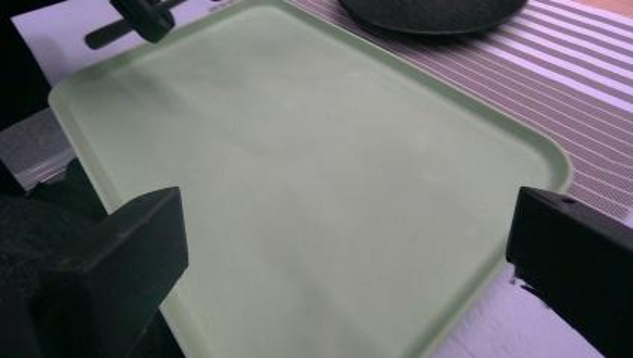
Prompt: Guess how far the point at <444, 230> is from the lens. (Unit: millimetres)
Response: 207 mm

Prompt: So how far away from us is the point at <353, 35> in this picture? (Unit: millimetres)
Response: 327 mm

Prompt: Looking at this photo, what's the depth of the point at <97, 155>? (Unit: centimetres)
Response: 26.5 cm

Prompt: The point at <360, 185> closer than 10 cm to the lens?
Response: Nope

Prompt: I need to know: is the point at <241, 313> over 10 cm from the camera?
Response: Yep

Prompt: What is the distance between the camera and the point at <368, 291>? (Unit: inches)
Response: 7.4 in

